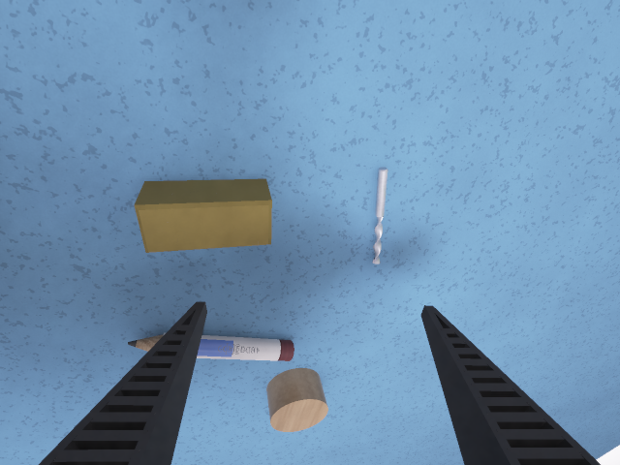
For pixel (292, 86) versus the marker seen at (232, 348), closer to the camera is pixel (292, 86).
The depth of pixel (180, 72) is 11.9 centimeters.
A straight line from the marker seen at (232, 348) to the block seen at (203, 214) would be 10.0 centimeters long.
